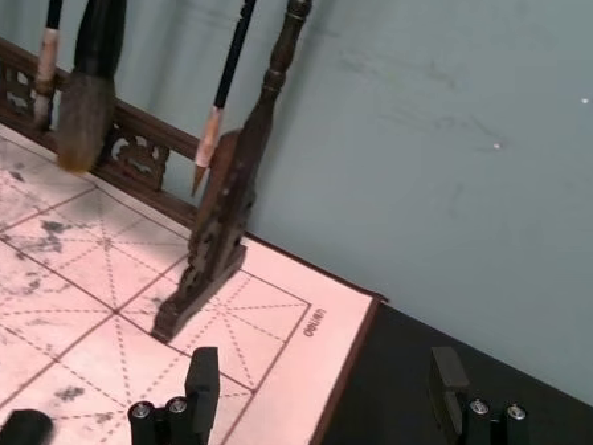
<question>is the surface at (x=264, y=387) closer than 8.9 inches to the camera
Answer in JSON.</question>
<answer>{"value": false}</answer>
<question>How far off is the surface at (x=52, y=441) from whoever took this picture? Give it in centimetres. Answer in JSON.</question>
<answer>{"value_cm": 24.7}</answer>
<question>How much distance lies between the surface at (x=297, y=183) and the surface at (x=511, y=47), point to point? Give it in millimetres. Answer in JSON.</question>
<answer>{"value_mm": 189}</answer>
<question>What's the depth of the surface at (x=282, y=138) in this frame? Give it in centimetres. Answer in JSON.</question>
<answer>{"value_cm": 41.9}</answer>
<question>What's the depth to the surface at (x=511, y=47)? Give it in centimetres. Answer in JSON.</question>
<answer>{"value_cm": 34.3}</answer>
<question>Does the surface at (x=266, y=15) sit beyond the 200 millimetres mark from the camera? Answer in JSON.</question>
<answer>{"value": true}</answer>
